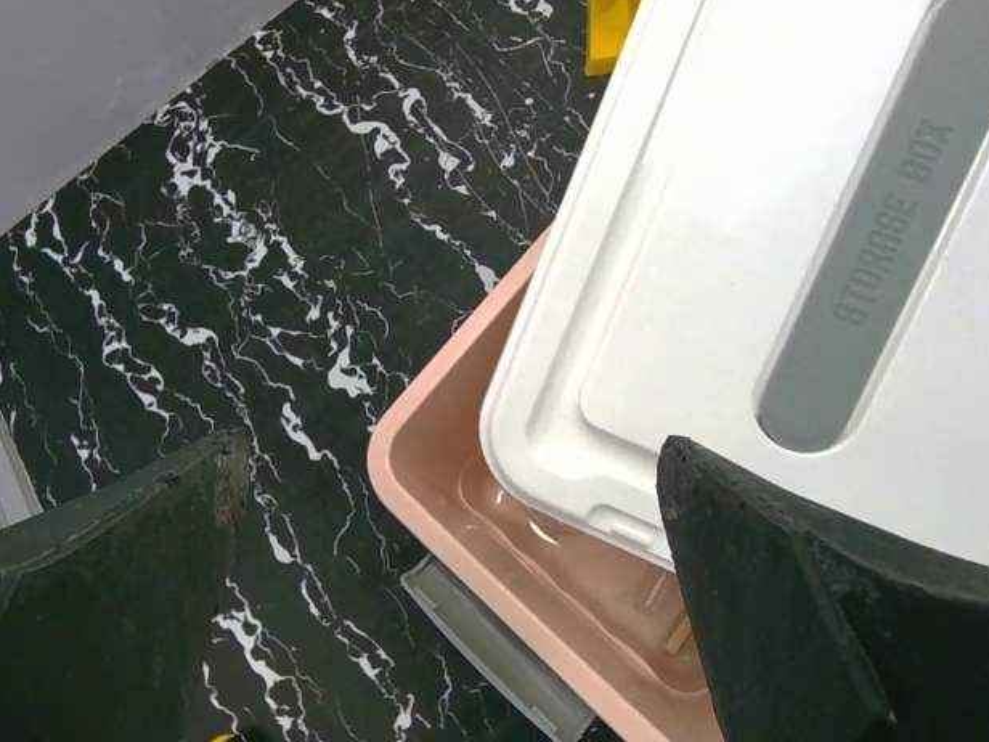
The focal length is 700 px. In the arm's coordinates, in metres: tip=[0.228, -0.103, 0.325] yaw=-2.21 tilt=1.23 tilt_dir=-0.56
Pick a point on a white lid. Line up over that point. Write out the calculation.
White lid: pixel (840, 293)
Going straight down, the gripper lands at: (566, 552)
Gap right in the picture ≈ 0.113 m
Gap up in the picture ≈ 0.068 m
Picture right, in the arm's axes = (cos(yaw), sin(yaw)) = (cos(-2.21), sin(-2.21)) = (-0.597, -0.803)
Picture up, in the arm's axes = (-sin(yaw), cos(yaw)) = (0.803, -0.597)
Move = gap right * picture right + gap up * picture up = 0.113 * (-0.597, -0.803) + 0.068 * (0.803, -0.597) = (-0.013, -0.131) m
Target = tip + move = (0.228, -0.103) + (-0.013, -0.131) = (0.215, -0.234) m
Distance to move = sqrt((-0.013)^2 + (-0.131)^2) = 0.132 m
Lined up before the move (within 0.02 m)? 0.132 >= 0.02, so no
